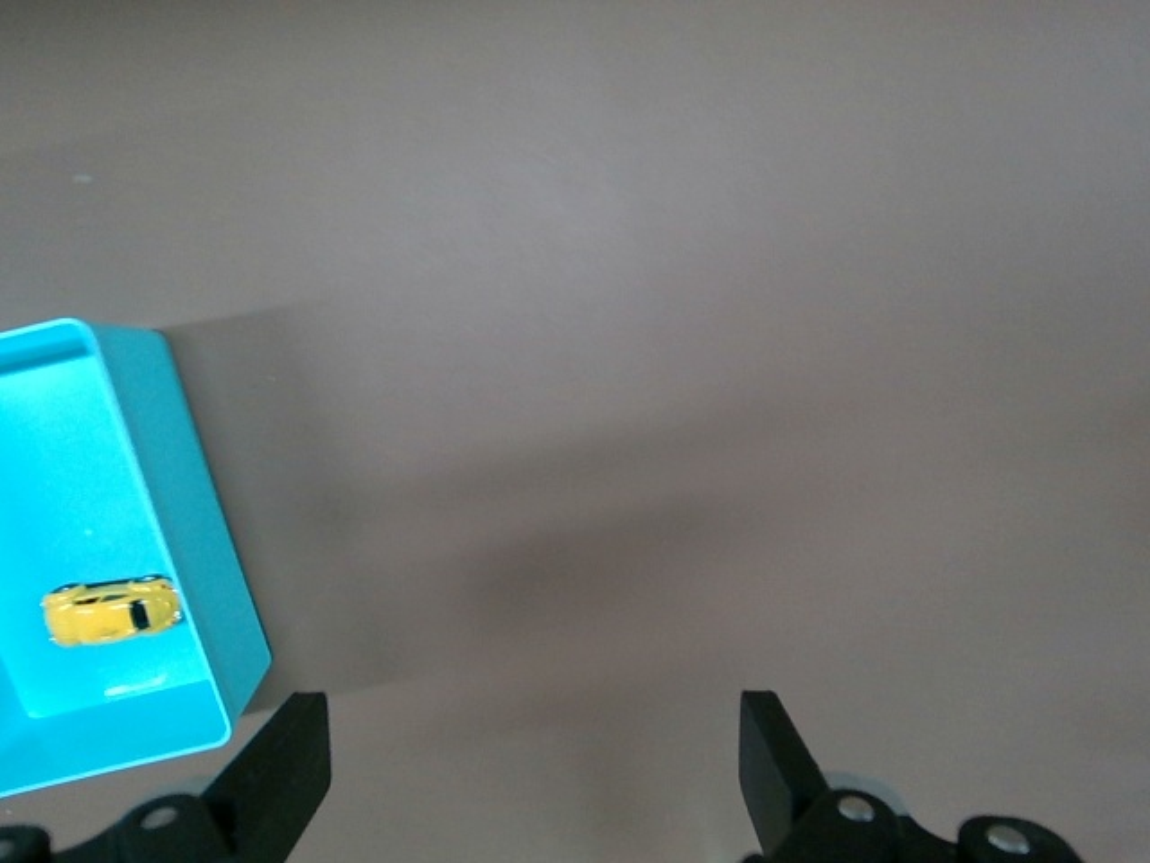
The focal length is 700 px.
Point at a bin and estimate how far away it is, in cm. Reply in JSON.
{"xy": [182, 468], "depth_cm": 53.2}
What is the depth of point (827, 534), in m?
0.603
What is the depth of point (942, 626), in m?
0.625
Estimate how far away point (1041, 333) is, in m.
0.575
